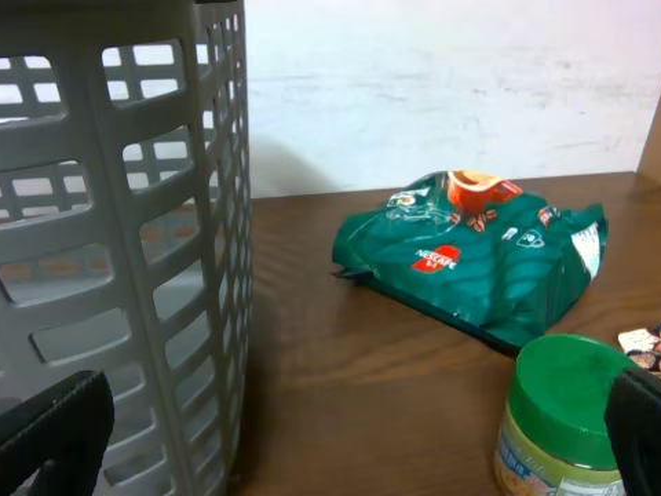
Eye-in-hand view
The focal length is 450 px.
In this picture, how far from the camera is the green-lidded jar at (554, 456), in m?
Approx. 0.205 metres
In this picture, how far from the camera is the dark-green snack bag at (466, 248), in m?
Approx. 0.372 metres
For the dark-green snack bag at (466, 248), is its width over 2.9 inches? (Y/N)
Y
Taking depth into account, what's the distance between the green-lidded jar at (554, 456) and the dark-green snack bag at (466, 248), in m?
Approx. 0.192 metres
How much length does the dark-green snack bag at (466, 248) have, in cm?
Approx. 18.8 centimetres
